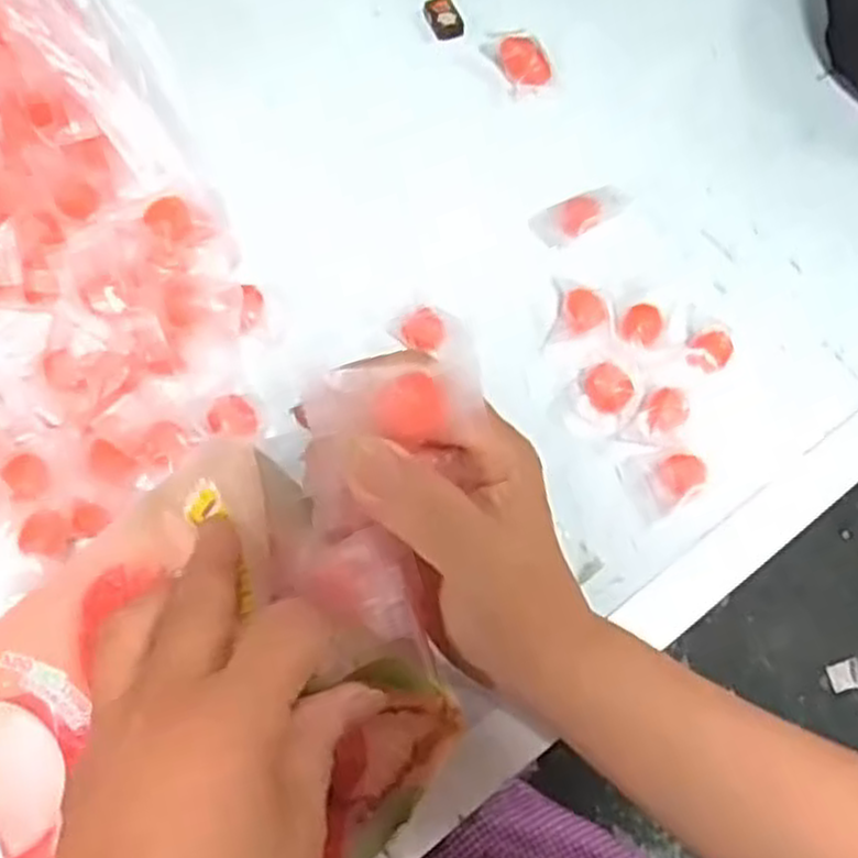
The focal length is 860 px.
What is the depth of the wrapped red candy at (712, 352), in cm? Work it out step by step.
Opposite edges: (686, 348), (734, 348)
Physical size ≈ 2.3 cm
Size in the image = 734 − 686 = 48 px
Depth = focal length × physical size ÷ size in the image = 860 × 2.3 ÷ 48 = 41.2 cm
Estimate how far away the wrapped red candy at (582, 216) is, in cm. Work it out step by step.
Opposite edges: (538, 236), (617, 193)
Physical size ≈ 4.8 cm
Size in the image = √((617 − 538)² + (236 − 193)²) = 90 px
Depth = focal length × physical size ÷ size in the image = 860 × 4.8 ÷ 90 = 45.9 cm
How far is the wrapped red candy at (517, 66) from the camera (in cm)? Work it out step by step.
Opposite edges: (493, 35), (537, 91)
Physical size ≈ 4.2 cm
Size in the image = √((537 − 493)² + (91 − 35)²) = 71 px
Depth = focal length × physical size ÷ size in the image = 860 × 4.2 ÷ 71 = 50.9 cm
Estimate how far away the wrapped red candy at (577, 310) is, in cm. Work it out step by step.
Opposite edges: (546, 343), (602, 295)
Physical size ≈ 3.7 cm
Size in the image = √((602 − 546)² + (343 − 295)²) = 74 px
Depth = focal length × physical size ÷ size in the image = 860 × 3.7 ÷ 74 = 43.0 cm
